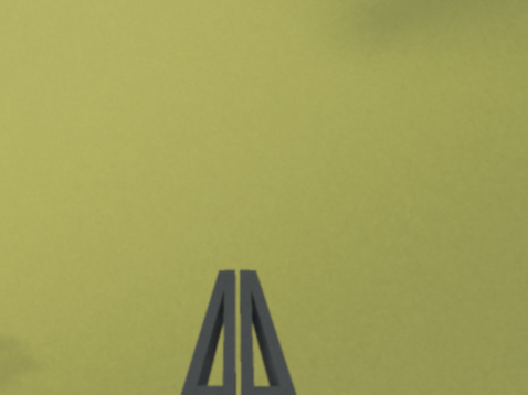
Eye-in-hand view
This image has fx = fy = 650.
How far back from the lens is the spot at (291,277)? Measure in millimetres.
259
how much further forward from the fingertips to the spot at (299,143)
Measure in millimetres.
99
Should the end effector go left or right so it's aligned with the spot at (299,143)?
right
lateral offset of the spot at (291,277) from the gripper fingers? Measure in millimetres. Positive means left.
-24
